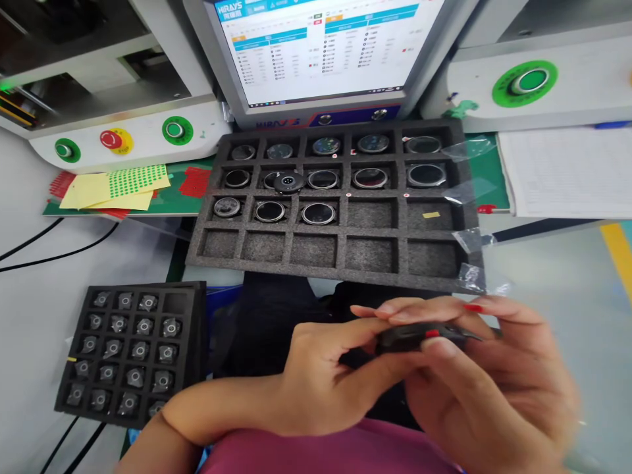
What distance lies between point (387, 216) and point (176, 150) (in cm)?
38.8

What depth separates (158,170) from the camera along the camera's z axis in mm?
359

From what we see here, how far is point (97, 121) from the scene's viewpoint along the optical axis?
0.963 feet

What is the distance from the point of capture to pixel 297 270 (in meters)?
0.272

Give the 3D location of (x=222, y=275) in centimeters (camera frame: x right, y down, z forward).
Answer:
(-49.1, 27.6, 103.0)

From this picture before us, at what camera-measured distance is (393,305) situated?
149mm

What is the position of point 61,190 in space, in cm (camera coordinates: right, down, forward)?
(-56.5, -14.0, 34.5)

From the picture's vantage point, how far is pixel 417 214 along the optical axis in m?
0.321

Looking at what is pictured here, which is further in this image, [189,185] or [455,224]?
[189,185]

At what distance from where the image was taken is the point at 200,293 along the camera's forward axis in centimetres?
46.7

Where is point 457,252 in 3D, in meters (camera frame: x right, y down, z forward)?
(0.161, 0.025, 0.306)

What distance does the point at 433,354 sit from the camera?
12.2 centimetres

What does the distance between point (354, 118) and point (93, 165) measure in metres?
0.509

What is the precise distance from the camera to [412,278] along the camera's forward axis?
27.5cm

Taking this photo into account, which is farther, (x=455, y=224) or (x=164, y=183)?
(x=164, y=183)

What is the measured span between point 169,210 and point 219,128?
1.403 feet

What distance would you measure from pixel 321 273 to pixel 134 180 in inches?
16.80

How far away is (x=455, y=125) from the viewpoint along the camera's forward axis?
34.8 cm

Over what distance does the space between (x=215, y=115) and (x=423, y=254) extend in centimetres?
41.6

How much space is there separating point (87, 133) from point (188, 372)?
669 millimetres
